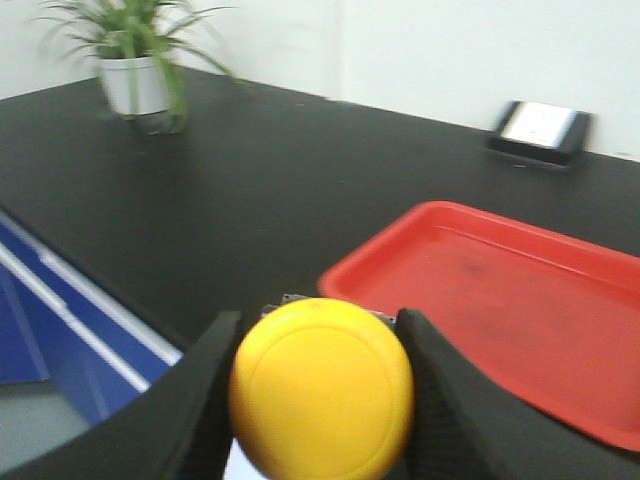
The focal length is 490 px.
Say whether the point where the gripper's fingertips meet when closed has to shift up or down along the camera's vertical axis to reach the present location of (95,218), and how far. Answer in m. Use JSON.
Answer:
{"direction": "up", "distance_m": 0.039}

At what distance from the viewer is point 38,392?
4.835 ft

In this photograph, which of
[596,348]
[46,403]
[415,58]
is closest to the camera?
[596,348]

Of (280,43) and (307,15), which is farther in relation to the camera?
(280,43)

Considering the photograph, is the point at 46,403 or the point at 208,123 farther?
the point at 46,403

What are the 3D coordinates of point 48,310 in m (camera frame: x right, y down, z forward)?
(-0.540, 0.173, 1.001)

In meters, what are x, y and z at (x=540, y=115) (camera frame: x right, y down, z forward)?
(0.395, -0.194, 0.885)

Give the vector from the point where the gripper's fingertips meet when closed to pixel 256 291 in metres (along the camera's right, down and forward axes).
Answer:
(-0.073, 0.050, 0.468)

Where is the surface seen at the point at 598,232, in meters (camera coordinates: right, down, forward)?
(0.375, 0.011, 0.666)

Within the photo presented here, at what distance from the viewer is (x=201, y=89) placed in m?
1.356

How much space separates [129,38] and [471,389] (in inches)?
46.90

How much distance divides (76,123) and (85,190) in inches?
15.39

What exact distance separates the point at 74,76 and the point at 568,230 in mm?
1429

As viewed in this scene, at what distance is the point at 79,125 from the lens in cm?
113.8

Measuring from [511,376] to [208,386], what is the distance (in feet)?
1.436

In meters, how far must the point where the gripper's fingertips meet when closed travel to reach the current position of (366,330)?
0.019

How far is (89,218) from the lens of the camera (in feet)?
2.506

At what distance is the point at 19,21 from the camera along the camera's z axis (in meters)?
1.362

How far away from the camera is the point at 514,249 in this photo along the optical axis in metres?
0.627

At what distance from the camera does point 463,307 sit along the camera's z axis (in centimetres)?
54.1

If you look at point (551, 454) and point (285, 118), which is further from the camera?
point (285, 118)

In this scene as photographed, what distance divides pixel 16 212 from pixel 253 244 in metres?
0.413

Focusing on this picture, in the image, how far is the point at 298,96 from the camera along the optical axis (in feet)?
4.137

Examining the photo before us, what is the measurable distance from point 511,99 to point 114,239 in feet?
2.451

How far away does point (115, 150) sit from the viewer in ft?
3.263

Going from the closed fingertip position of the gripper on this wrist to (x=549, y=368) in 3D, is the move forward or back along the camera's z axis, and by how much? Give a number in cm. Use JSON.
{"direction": "forward", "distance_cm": 34.4}

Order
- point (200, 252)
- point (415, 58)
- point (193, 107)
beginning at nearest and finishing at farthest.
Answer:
point (200, 252) → point (415, 58) → point (193, 107)
